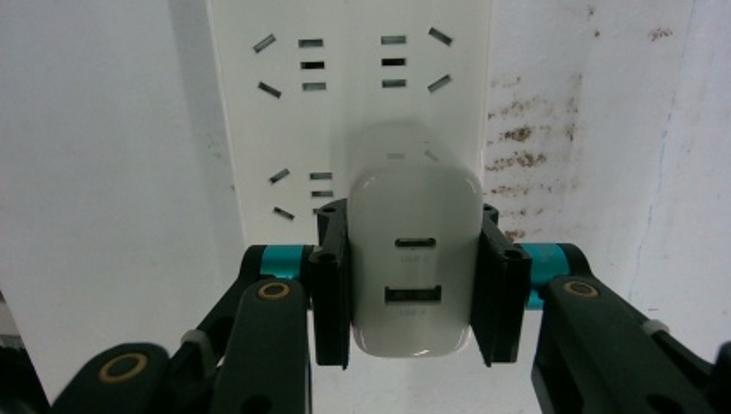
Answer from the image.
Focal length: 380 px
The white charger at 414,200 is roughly 29 millimetres across.
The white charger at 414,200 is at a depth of 81 millimetres.
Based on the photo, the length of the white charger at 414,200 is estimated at 70 millimetres.
